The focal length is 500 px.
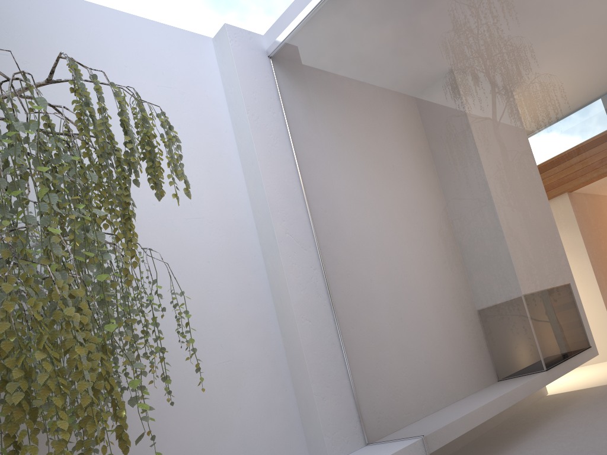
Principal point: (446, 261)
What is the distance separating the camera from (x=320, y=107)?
10.7ft

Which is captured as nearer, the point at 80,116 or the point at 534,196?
the point at 80,116

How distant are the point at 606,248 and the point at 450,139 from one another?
102 cm

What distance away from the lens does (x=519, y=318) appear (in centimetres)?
243

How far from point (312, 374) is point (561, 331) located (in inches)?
61.3

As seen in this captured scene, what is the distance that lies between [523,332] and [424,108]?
4.34 ft

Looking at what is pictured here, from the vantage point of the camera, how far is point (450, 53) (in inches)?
102

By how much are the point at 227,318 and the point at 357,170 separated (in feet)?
3.81

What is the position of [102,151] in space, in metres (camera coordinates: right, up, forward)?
(-1.09, 0.35, 1.59)

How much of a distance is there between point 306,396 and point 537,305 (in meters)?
1.56

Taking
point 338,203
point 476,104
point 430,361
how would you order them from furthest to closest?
point 338,203 > point 430,361 > point 476,104

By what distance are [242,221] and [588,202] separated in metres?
2.18

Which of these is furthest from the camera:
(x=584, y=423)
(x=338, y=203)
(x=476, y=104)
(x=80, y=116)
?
(x=338, y=203)

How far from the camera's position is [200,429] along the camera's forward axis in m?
2.63

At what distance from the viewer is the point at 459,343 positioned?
8.75 feet

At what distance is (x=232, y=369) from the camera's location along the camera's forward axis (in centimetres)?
286

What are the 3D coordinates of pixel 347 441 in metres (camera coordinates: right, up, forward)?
(-0.57, -1.11, 3.06)

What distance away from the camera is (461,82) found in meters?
2.56

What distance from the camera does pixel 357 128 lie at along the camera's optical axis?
3.05 meters

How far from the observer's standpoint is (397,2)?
2.80m

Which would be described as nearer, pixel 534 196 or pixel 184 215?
pixel 534 196

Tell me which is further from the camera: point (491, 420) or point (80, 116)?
point (491, 420)

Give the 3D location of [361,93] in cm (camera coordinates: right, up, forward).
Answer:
(-52, 101, 302)
